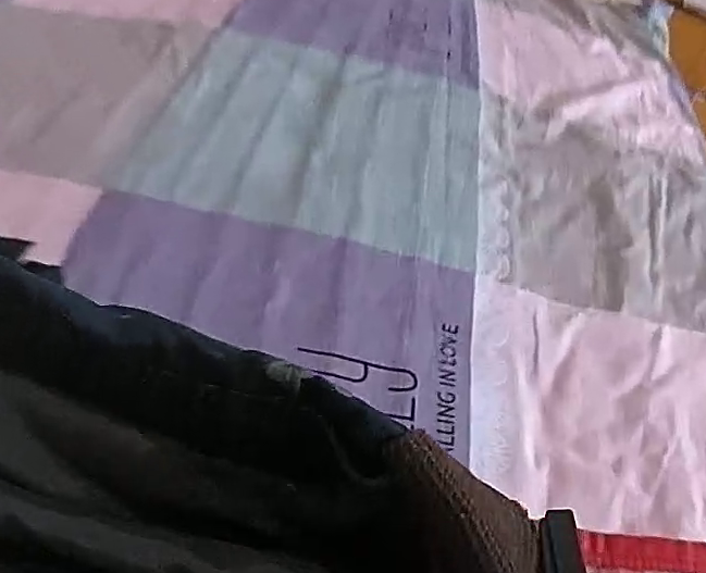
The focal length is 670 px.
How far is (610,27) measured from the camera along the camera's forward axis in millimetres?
1016

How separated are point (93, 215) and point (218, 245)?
11.1cm

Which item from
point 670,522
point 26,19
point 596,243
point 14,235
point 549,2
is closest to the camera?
point 670,522

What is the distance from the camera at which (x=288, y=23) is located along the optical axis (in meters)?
0.782

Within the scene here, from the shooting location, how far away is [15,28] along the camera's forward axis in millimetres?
704

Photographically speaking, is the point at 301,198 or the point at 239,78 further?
the point at 239,78

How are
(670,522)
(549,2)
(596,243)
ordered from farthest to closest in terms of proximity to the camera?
(549,2) > (596,243) > (670,522)

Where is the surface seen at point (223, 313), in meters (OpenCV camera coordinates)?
(-0.092, 0.018, 0.466)

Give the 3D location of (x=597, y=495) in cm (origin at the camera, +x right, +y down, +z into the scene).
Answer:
(16.4, 14.3, 42.0)

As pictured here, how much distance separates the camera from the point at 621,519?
0.409 m

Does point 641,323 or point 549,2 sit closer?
point 641,323

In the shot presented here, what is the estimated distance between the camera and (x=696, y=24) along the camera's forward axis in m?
1.227

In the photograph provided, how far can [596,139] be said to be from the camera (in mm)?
744

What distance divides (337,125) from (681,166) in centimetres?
43.4

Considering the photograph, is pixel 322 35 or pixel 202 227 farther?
pixel 322 35

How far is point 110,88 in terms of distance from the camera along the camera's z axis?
0.636m

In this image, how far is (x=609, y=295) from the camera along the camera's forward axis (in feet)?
1.846

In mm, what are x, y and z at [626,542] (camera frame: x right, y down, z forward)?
(177, 170, 394)

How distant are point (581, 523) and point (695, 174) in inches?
21.34

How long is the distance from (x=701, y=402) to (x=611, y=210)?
237 mm

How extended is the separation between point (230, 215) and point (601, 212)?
366 mm

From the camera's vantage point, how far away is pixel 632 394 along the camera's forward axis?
1.607 feet

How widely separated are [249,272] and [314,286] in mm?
50
